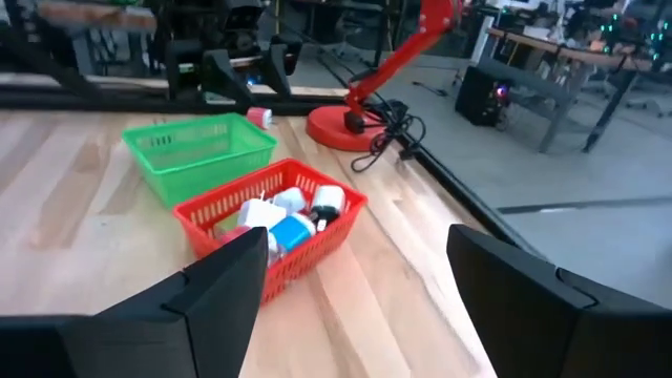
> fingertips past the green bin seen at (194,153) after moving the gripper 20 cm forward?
no
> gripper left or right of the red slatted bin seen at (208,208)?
right
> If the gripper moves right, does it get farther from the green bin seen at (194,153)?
yes
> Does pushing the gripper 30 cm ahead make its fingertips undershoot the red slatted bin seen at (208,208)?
no
